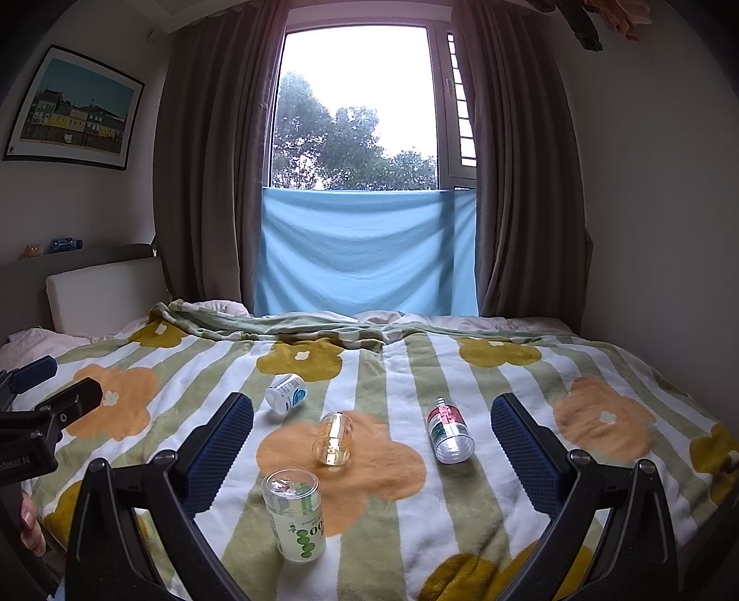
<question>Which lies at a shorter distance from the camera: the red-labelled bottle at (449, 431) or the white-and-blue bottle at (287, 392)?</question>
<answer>Of the red-labelled bottle at (449, 431) and the white-and-blue bottle at (287, 392), nearest the camera position is the red-labelled bottle.</answer>
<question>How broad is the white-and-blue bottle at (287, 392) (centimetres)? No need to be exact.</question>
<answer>From the image, the width of the white-and-blue bottle at (287, 392) is estimated at 6 centimeters.</answer>
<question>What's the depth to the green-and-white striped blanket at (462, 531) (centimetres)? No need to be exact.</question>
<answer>Along the camera's viewing axis, the green-and-white striped blanket at (462, 531) is 27 centimeters out.</answer>
